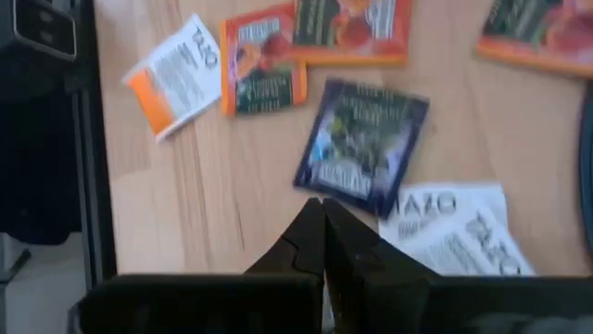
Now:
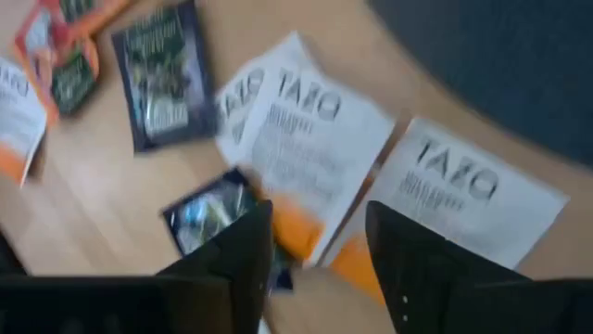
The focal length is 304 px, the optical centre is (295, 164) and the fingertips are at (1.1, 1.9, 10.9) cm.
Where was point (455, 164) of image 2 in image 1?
out of view
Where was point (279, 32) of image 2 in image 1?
[484, 176]
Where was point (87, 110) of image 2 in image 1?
[262, 117]
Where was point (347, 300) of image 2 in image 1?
out of view
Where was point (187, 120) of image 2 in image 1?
[367, 195]
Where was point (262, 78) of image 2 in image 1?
[455, 206]
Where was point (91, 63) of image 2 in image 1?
[297, 89]
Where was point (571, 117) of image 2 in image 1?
out of view
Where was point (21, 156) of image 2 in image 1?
[172, 114]
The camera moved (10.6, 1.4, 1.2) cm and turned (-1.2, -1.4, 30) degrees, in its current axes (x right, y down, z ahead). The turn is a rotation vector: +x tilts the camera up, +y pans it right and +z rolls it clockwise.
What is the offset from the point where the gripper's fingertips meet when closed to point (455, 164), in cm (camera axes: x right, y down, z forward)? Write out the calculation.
In image 1: out of view, so can't triangulate
Depth by eye: about 12.5 cm
Right of the camera = (x - centre x) * depth / focal length = (455 - 295) * 12.5 / 304 = 6.6 cm
Down from the camera = (y - centre y) * depth / focal length = (164 - 164) * 12.5 / 304 = 0.0 cm
Offset = (right, down, depth) - fingertips = (6.6, 0.0, 12.5) - (1.1, 1.9, 10.9) = (5.5, -1.9, 1.6) cm
Between the fingers? no
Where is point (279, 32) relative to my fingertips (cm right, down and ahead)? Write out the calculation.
In image 1: (484, 176)
Lens distortion: small
Corrected for the turn = (484, 176) rotated by (1.2, 1.4, -30) degrees = (473, 70)
Disparity in x = 473 - 279 = 194 px
Pixels from centre = 473 - 295 = 178 px
Depth = (focal length * move right - pixels from centre * move ahead) / disparity = (304 * 10.6 - 178 * 1.2) / 194 = (3222.4 - 213.6) / 194 = 3008.8 / 194 = 15.5 cm
Right of the camera = (x - centre x) * depth / focal length = (279 - 295) * 15.5 / 304 = -0.8 cm
Down from the camera = (y - centre y) * depth / focal length = (32 - 164) * 15.5 / 304 = -6.7 cm
Offset = (right, down, depth) - fingertips = (-0.8, -6.7, 15.5) - (1.1, 1.9, 10.9) = (-1.9, -8.6, 4.6) cm
Between the fingers? no
